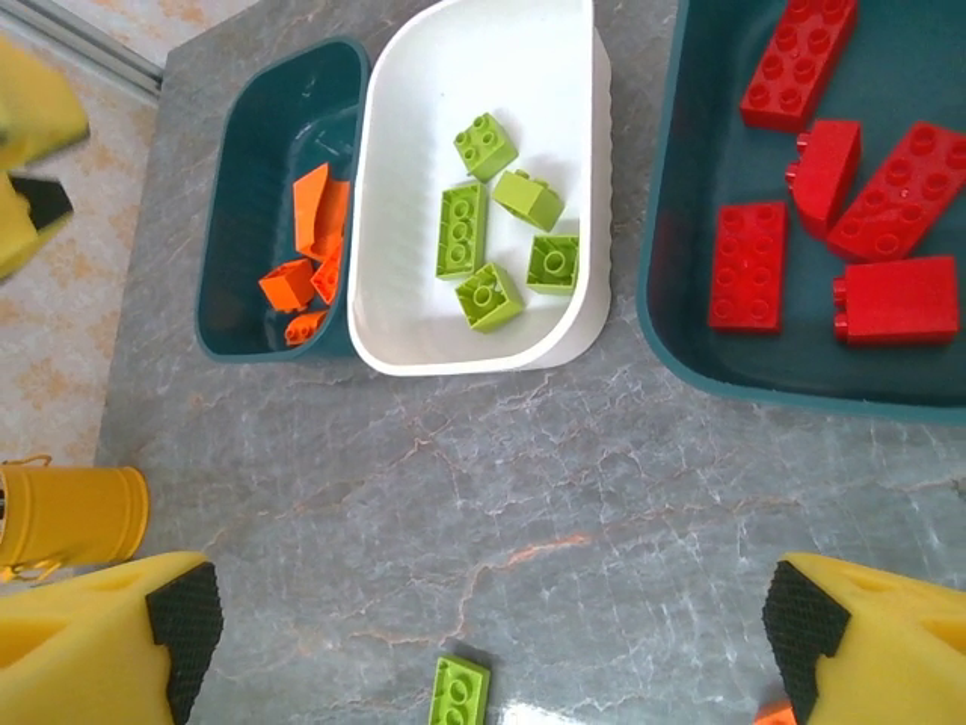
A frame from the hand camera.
Input: If the camera photo were rotated 360 degrees, which side of the orange lego at (287, 286) would the green brick at (488, 295) appear on: left or right?
a. right
b. left
Output: a
Input: If the green lego at (485, 147) started tipping sideways toward the orange lego at (287, 286), which side of the green lego at (485, 147), left or right as the camera sees it, would need a brace?
a. left
b. right
Output: a
